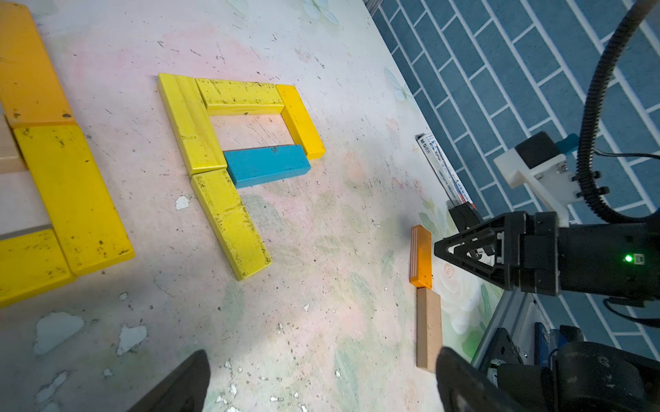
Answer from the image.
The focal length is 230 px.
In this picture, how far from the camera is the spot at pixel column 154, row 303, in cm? 15.7 centimetres from the camera.
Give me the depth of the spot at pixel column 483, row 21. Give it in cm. The spot at pixel column 483, row 21 sits about 47.5 centimetres away.
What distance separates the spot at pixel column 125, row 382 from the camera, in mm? 137 millimetres or so.
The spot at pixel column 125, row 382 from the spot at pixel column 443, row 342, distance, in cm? It's about 33.3 centimetres.
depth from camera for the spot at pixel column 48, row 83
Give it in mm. I'd estimate 154 millimetres.
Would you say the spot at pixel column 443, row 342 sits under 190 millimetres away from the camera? No
